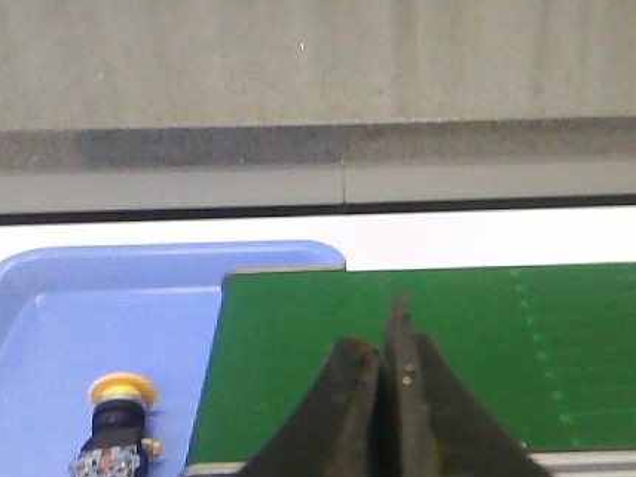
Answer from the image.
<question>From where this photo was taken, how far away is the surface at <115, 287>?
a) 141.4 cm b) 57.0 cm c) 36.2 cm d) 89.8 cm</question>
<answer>b</answer>
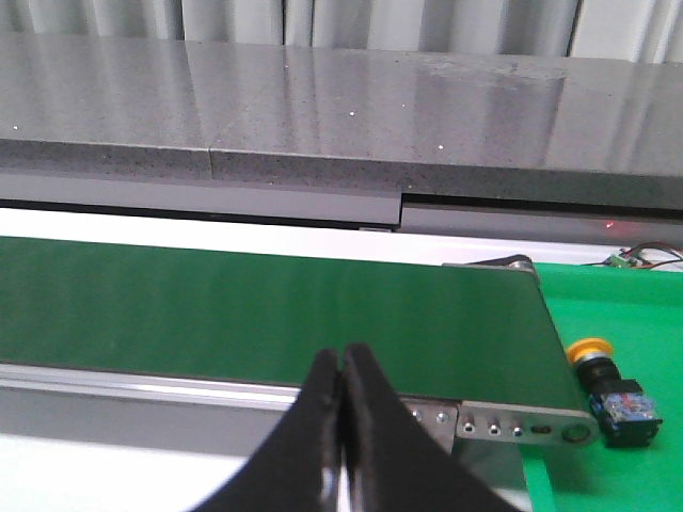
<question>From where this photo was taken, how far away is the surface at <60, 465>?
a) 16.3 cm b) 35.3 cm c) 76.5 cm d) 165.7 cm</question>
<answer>b</answer>
